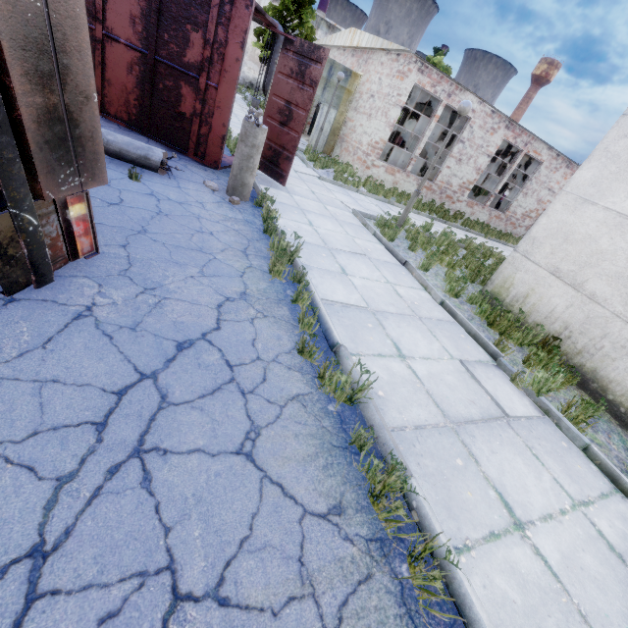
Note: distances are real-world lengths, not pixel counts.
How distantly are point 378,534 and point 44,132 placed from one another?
3.69 meters

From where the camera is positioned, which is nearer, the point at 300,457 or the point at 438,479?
the point at 300,457

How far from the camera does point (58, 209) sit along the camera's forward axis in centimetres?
263

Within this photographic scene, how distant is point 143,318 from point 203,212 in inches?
117

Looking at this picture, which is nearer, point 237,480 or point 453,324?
point 237,480

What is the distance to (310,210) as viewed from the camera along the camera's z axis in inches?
310

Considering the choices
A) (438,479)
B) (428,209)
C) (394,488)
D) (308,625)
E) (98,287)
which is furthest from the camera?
(428,209)

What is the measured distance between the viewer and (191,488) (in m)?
1.97

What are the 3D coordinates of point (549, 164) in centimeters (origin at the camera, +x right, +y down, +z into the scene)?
(1343, -855, 1794)

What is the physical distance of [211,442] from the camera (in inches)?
88.6

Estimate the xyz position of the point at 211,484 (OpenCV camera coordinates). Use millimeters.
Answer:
(-663, 1101, 2031)

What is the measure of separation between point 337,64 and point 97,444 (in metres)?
18.3

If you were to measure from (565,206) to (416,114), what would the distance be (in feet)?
81.9

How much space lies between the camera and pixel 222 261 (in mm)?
4281

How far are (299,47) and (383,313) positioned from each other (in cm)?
662

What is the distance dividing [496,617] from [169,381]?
110 inches

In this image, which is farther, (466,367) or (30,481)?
(466,367)

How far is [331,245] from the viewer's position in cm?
640

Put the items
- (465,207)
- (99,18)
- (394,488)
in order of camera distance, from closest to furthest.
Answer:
(394,488), (99,18), (465,207)

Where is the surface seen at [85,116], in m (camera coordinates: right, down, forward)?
(-1.77, -1.53, 2.43)

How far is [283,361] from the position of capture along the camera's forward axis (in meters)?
3.19

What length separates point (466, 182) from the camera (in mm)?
16984

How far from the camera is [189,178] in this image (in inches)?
251
